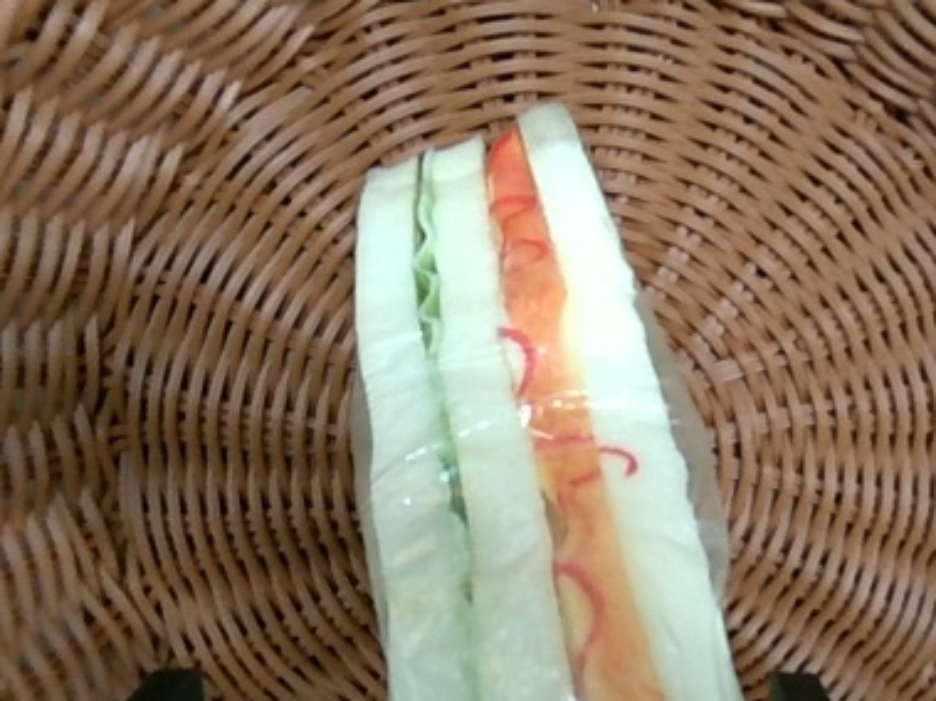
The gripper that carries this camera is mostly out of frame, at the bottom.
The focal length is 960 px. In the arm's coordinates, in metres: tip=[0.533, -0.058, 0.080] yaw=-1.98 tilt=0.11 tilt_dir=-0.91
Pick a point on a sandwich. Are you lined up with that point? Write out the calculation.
Sandwich: pixel (534, 593)
Going straight down, the gripper lands at: (493, 689)
Gap right in the picture ≈ 0.007 m
Gap up in the picture ≈ 0.024 m
Picture right, in the arm's axes = (cos(yaw), sin(yaw)) = (cos(-1.98), sin(-1.98)) = (-0.398, -0.917)
Picture up, in the arm's axes = (-sin(yaw), cos(yaw)) = (0.917, -0.398)
Move = gap right × picture right + gap up × picture up = 0.007 × (-0.398, -0.917) + 0.024 × (0.917, -0.398) = (0.019, -0.016) m
New position = tip + move = (0.533, -0.058) + (0.019, -0.016) = (0.552, -0.074) m
Distance to move = √(0.019² + (-0.016)²) = 0.025 m
Lined up (within 0.02 m)? 0.025 ≥ 0.02, so no
